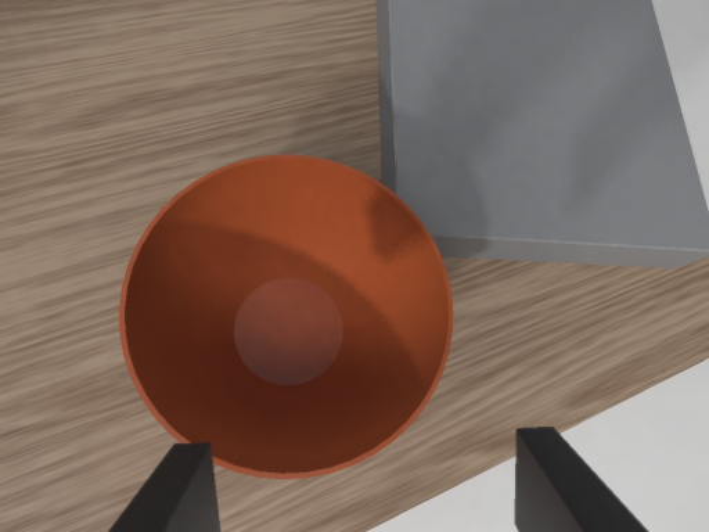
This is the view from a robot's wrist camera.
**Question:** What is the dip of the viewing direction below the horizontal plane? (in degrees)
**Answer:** Roughly 69°.

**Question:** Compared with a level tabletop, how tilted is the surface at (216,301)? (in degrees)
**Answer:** Roughly 53°.

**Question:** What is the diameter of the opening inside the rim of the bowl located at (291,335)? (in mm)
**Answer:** Roughly 98mm.

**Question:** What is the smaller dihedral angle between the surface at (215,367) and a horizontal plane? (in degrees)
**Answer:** Roughly 54°.

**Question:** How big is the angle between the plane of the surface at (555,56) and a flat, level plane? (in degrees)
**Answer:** Roughly 0°.

